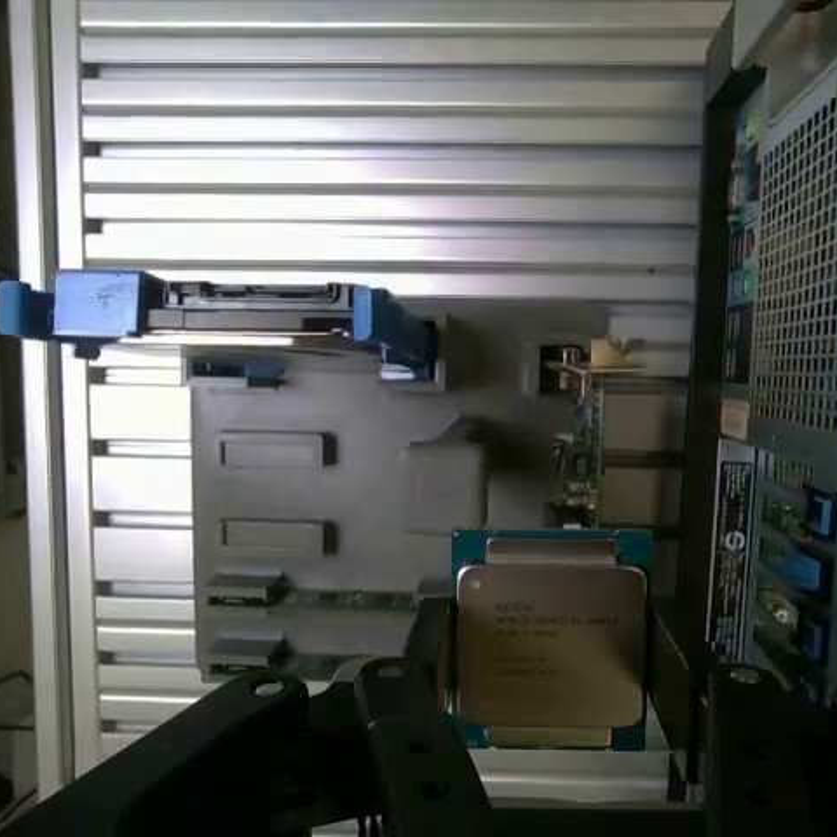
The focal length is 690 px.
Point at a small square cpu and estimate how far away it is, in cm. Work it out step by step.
Location: (553, 600)
Edges: (551, 530), (551, 747)
Size in pixels = 747 - 530 = 217 px
Real size: about 4.6 cm
Depth = focal length * real size / size in pixels = 690 * 4.6 / 217 = 14.6 cm
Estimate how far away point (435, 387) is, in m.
0.322
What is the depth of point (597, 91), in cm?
35.1
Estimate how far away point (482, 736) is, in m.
0.148
